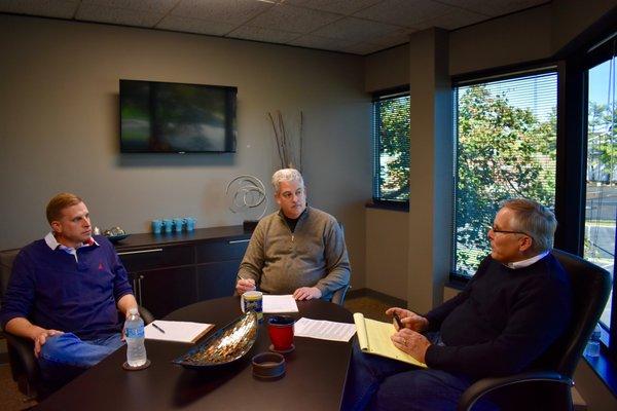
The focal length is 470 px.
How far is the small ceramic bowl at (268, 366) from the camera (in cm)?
144.5
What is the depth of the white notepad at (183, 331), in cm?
181.8
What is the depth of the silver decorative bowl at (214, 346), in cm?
159.2
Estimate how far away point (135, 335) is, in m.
1.543
